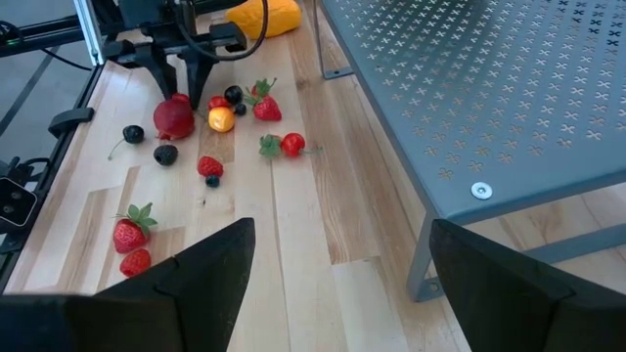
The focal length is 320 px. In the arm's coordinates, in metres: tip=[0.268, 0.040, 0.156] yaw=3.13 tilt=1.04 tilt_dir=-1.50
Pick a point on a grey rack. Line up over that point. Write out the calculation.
Grey rack: pixel (509, 88)
Going straight down, the gripper lands at: (360, 341)
Gap right in the picture ≈ 0.103 m
Gap up in the picture ≈ 0.107 m
Picture right, in the arm's axes = (cos(yaw), sin(yaw)) = (cos(3.13), sin(3.13)) = (-1.000, 0.012)
Picture up, in the arm's axes = (-sin(yaw), cos(yaw)) = (-0.012, -1.000)
Move = gap right × picture right + gap up × picture up = 0.103 × (-1.000, 0.012) + 0.107 × (-0.012, -1.000) = (-0.104, -0.106) m
Goal = tip + move = (0.268, 0.040) + (-0.104, -0.106) = (0.164, -0.066) m
Distance to move = √((-0.104)² + (-0.106)²) = 0.148 m
Lined up before the move (within 0.02 m)? 0.148 ≥ 0.02, so no
